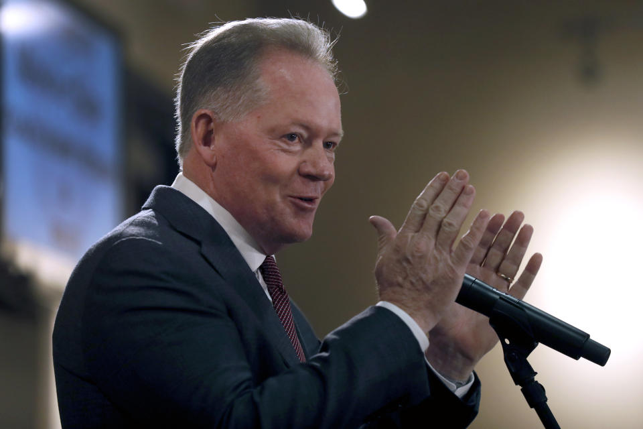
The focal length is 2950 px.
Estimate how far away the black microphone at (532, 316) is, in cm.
322.9
